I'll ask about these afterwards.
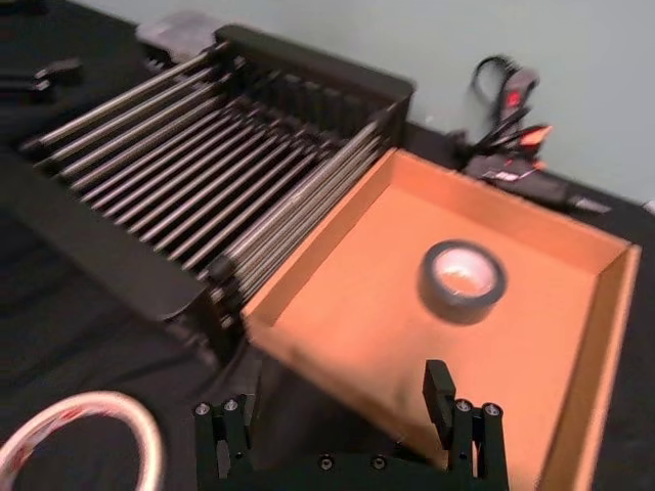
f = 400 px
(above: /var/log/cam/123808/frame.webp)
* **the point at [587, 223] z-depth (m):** 0.36
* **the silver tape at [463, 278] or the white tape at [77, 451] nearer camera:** white tape
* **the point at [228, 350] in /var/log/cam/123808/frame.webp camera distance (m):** 0.26
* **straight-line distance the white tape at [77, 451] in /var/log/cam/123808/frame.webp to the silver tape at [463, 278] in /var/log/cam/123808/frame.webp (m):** 0.28
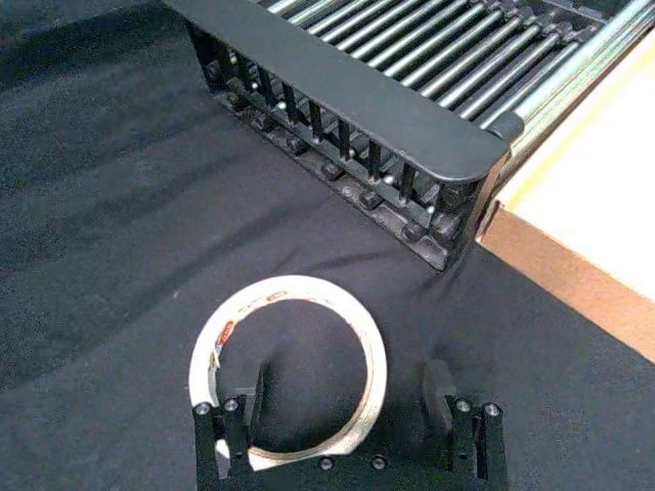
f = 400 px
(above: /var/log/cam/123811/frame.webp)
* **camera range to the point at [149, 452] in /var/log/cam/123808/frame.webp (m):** 0.22
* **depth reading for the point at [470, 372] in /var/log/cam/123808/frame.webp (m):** 0.27
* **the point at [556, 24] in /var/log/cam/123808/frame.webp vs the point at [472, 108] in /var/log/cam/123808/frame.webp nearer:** point at [556, 24] in /var/log/cam/123808/frame.webp
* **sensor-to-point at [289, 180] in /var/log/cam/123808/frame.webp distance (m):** 0.37
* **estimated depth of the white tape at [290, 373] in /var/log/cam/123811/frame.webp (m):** 0.20
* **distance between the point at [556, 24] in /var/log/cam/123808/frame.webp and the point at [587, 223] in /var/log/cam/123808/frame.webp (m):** 0.17
